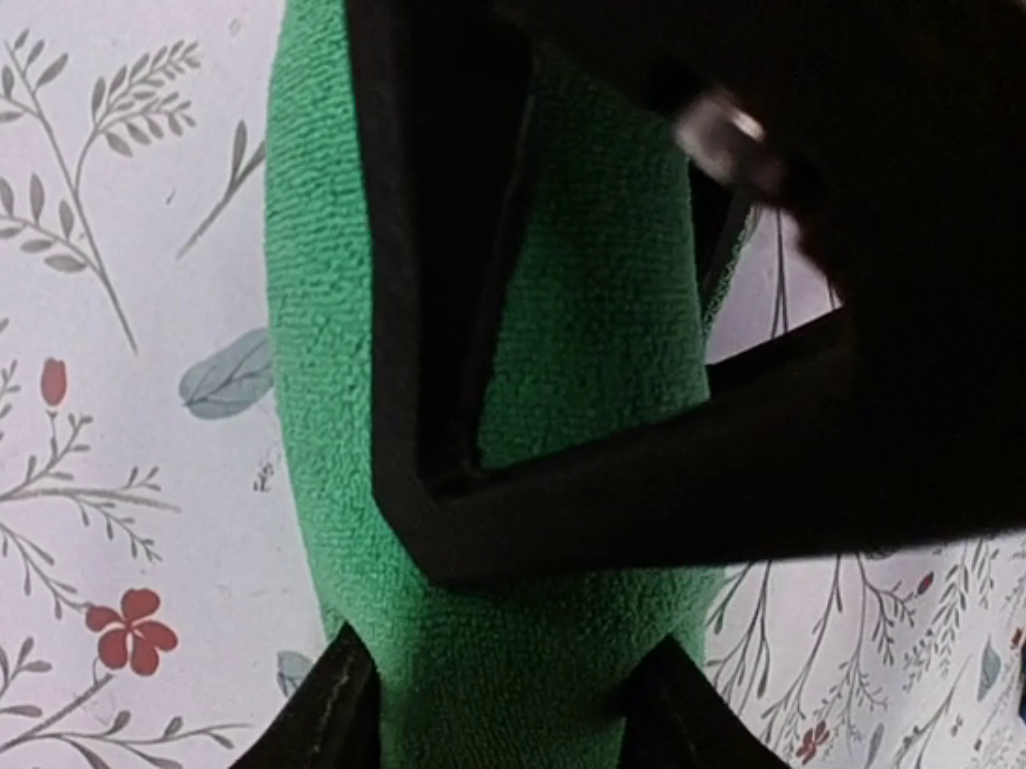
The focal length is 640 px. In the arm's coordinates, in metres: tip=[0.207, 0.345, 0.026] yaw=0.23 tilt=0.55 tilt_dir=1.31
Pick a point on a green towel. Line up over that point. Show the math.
Green towel: pixel (497, 683)
Where the gripper would land: (501, 641)
Offset right in the picture ≈ -0.007 m
Offset up in the picture ≈ 0.006 m (as if seen from straight overhead; perspective puts the point's pixel below the landing spot)
Picture right, in the arm's axes = (cos(yaw), sin(yaw)) = (cos(0.23), sin(0.23)) = (0.974, 0.228)
Picture up, in the arm's axes = (-sin(yaw), cos(yaw)) = (-0.228, 0.974)
Move = offset right × picture right + offset up × picture up = -0.007 × (0.974, 0.228) + 0.006 × (-0.228, 0.974) = (-0.008, 0.004) m
New position = tip + move = (0.207, 0.345) + (-0.008, 0.004) = (0.199, 0.349) m
Length of the move = √((-0.008)² + 0.004²) = 0.009 m
Lined up before moving (within 0.02 m)? 0.009 < 0.02, so yes
